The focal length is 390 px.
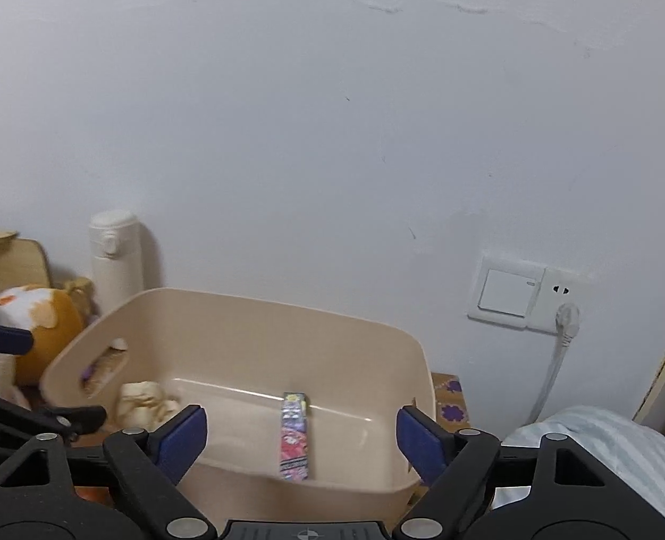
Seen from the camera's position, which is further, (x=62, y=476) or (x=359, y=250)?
(x=359, y=250)

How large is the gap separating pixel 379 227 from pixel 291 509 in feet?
1.07

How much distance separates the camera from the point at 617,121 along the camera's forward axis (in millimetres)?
377

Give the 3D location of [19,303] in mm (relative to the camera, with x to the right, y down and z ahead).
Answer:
(-363, 26, 358)

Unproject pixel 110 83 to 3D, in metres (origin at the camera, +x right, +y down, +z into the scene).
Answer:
(-0.275, -0.250, 0.411)

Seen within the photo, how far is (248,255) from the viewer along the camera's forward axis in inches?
19.19

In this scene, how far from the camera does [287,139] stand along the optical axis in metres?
0.43

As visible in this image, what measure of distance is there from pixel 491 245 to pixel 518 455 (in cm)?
41.0

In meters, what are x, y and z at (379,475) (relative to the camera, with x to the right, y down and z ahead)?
(0.047, 0.193, 0.339)

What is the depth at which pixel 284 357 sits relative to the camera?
411 mm

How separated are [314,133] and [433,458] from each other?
1.274ft

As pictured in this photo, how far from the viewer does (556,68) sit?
0.37 m

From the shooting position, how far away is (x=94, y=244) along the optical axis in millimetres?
423

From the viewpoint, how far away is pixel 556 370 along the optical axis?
1.668 ft

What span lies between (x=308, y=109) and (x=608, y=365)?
1.835ft

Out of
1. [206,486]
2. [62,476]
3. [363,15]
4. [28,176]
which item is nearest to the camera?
[62,476]

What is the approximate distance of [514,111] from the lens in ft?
1.30

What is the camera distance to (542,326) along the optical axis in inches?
18.91

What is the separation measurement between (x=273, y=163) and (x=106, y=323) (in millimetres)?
251

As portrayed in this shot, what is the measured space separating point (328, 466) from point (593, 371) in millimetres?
440

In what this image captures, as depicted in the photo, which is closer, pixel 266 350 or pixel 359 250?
pixel 266 350

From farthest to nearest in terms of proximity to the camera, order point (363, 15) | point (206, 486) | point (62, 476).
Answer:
1. point (363, 15)
2. point (206, 486)
3. point (62, 476)

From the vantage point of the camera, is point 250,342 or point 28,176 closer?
point 250,342
